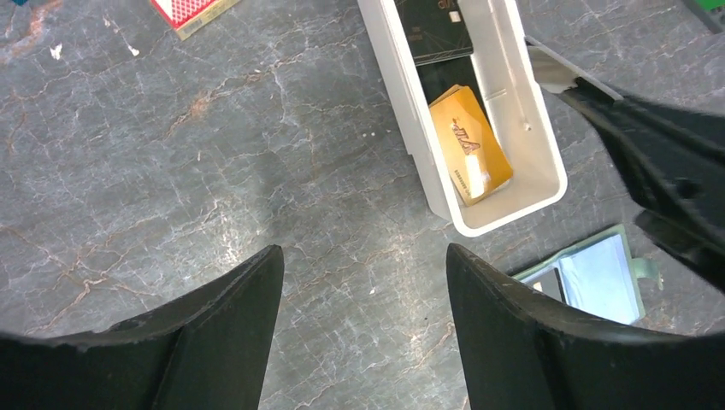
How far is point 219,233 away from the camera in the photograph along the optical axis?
283 mm

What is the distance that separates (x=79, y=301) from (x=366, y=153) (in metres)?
0.239

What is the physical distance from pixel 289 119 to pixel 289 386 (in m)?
0.217

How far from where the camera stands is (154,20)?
0.868ft

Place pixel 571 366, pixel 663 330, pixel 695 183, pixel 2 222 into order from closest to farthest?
pixel 571 366, pixel 695 183, pixel 2 222, pixel 663 330

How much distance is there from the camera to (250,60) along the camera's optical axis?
281mm

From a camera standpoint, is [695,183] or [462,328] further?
[695,183]

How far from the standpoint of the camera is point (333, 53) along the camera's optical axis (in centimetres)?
29.6

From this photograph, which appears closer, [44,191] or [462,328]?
[462,328]

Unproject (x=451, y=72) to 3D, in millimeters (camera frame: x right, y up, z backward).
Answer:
(69, 112, -307)

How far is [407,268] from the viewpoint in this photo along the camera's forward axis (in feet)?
1.053

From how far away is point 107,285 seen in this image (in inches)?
10.53

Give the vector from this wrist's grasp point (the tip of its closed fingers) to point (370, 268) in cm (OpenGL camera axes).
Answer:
(0.4, -3.4, -16.4)

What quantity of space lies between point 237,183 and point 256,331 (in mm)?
195

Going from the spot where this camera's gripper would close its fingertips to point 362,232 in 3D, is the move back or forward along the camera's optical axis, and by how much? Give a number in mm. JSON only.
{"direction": "forward", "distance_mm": 161}

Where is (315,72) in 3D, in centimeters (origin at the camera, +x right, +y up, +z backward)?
(-4.2, 10.7, -29.3)

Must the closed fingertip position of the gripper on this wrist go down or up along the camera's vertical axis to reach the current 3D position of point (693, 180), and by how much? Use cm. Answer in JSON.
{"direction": "up", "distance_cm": 2.9}

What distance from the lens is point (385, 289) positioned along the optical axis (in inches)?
12.49

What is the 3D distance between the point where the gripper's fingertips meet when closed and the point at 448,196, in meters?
0.124

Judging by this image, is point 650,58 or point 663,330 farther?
point 663,330

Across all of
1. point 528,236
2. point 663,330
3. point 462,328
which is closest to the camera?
point 462,328

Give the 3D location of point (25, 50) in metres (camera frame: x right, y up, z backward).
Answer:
(-0.232, 0.105, -0.248)

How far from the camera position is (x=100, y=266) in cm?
26.6

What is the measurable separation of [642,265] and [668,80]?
19.2cm

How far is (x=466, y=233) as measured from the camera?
263 millimetres

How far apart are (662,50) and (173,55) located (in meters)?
0.456

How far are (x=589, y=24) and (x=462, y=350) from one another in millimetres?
365
